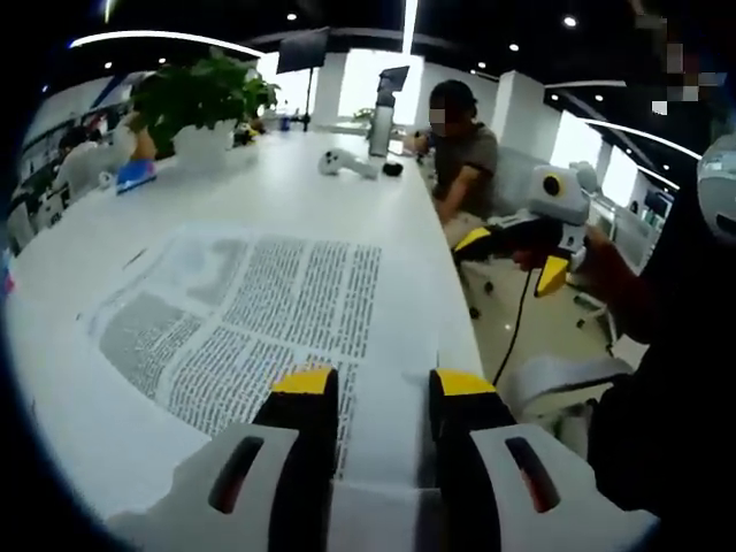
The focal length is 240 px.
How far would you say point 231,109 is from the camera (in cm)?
36.8

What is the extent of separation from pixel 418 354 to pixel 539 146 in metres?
5.55

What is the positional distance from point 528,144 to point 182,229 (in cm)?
540.2

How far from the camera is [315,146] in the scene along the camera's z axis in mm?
839

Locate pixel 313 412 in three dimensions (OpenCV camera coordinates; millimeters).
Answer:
(-22, 49, 70)

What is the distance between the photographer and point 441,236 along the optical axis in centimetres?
31.2

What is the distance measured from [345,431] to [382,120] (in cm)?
85.6

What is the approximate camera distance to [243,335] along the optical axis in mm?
129

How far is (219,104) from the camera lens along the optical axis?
33.2 cm

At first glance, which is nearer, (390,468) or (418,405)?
(390,468)

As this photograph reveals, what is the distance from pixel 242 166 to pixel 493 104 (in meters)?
5.82

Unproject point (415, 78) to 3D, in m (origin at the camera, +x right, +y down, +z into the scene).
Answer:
(0.782, -4.039, 3.970)

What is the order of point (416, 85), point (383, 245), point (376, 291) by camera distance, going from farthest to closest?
point (416, 85) → point (383, 245) → point (376, 291)

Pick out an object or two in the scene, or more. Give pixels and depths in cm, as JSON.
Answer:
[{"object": "seated person", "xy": [466, 144], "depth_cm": 95.5}, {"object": "bound document", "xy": [247, 316], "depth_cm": 14.1}, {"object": "white table", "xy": [299, 190], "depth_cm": 38.2}]

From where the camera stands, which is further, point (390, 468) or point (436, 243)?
point (436, 243)

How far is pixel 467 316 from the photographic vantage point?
19.2 centimetres

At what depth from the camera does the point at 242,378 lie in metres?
0.11

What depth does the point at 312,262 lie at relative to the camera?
0.669 ft
